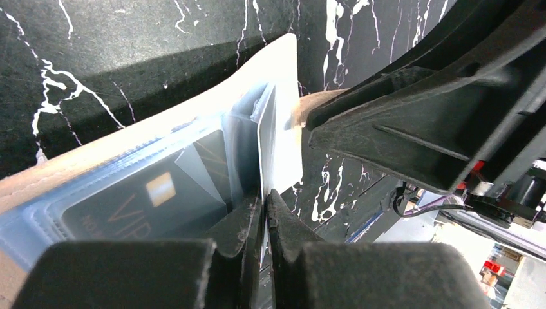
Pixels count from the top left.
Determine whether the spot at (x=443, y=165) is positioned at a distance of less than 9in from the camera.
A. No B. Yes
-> B. Yes
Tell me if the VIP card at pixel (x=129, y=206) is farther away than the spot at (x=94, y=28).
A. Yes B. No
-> A. Yes
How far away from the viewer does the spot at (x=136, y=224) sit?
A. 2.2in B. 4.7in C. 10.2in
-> B. 4.7in
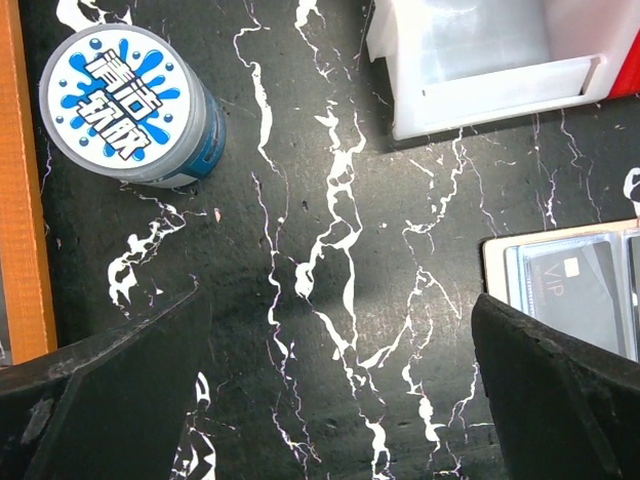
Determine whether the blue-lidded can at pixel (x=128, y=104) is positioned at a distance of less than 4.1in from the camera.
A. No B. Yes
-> A. No
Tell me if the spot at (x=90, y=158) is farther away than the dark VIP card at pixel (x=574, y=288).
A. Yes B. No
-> B. No
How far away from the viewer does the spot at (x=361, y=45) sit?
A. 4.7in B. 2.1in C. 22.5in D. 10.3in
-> D. 10.3in
